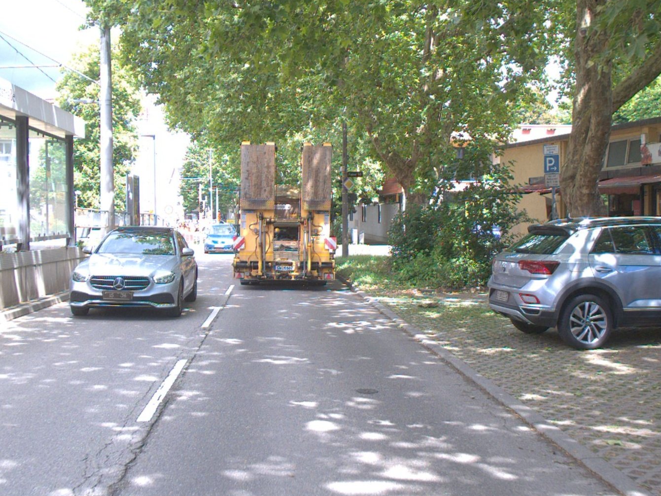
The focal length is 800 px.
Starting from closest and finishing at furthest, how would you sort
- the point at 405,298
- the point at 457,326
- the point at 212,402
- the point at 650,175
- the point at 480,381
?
the point at 212,402, the point at 480,381, the point at 457,326, the point at 405,298, the point at 650,175

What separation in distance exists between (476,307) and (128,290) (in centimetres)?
650

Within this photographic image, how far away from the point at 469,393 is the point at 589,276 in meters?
2.99

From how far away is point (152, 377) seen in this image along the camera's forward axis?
8273 mm

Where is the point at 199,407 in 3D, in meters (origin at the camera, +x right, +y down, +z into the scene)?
(-1.16, 1.35, 7.06)

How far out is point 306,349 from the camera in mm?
10392

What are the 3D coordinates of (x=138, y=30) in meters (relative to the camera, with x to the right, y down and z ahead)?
(-2.67, -2.89, 10.93)

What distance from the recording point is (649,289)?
10111mm

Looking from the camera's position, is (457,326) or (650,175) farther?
(650,175)

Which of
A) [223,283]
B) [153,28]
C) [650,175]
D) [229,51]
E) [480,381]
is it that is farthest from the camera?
[223,283]

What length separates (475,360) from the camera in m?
9.60

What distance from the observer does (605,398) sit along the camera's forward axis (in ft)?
24.4

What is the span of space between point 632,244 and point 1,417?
7991 millimetres

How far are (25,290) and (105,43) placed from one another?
1042 centimetres

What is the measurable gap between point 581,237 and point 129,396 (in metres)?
5.96

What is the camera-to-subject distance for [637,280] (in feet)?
33.0

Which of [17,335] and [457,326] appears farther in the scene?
[457,326]

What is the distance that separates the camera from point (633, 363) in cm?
920

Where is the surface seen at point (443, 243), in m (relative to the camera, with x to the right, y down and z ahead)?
(2.81, -0.10, 19.86)

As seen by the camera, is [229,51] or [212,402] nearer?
[212,402]

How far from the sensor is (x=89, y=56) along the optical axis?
7479cm

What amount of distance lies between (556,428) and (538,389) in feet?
5.27

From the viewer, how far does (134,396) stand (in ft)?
24.2
